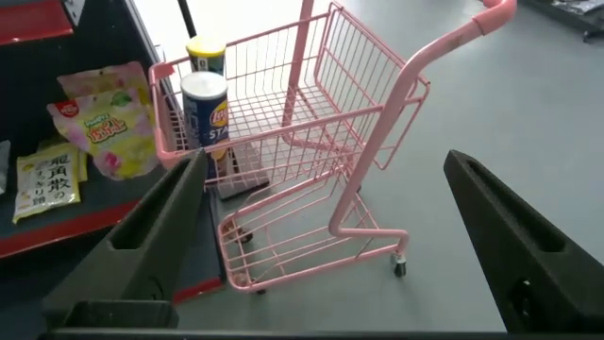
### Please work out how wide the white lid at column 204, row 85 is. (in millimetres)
65

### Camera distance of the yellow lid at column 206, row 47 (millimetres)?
525

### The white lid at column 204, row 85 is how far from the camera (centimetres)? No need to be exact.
45

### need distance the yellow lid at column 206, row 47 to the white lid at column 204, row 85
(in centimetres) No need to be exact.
11

